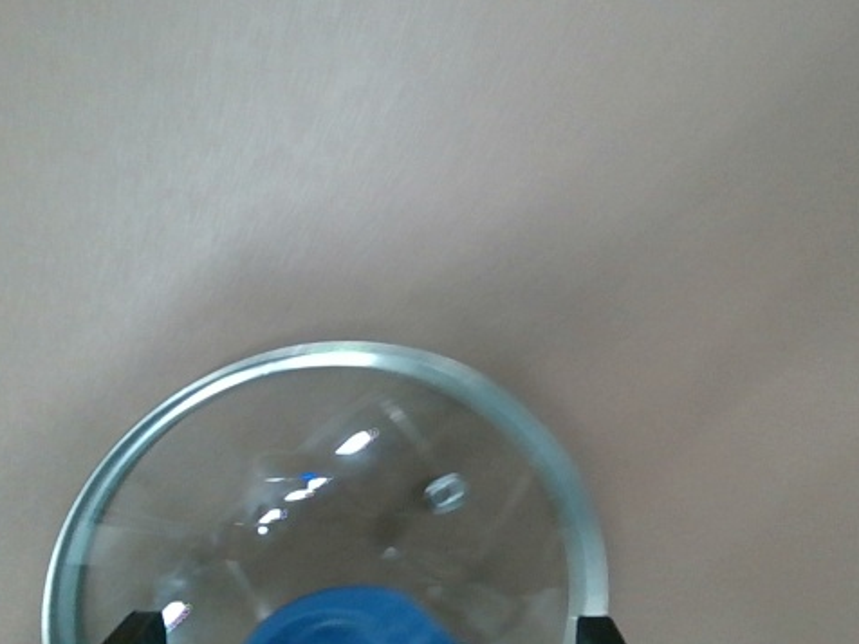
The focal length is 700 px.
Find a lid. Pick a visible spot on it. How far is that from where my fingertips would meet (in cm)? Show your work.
Where the fingertips would meet: at (375, 629), depth ≈ 16.4 cm
Lid: at (379, 475), depth ≈ 21.5 cm
Ahead = object depth - fingertip depth = 21.5 - 16.4 = 5.1 cm
Right of the fingertips ≈ -0.2 cm
Down from the fingertips ≈ -2.8 cm
Distance = √(ahead² + right² + down²) = √(5.1² + (-0.2)² + (-2.8)²) = 5.8 cm
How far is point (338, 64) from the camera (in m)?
0.204
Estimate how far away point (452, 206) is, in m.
0.214
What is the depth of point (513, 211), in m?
0.217
